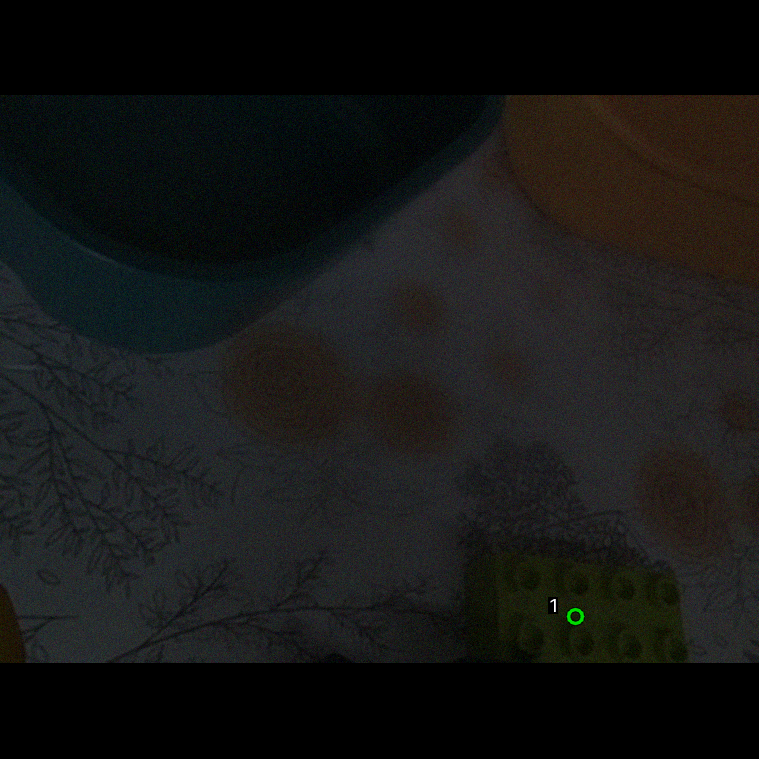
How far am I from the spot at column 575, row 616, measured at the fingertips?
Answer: Approx. 0.165 m
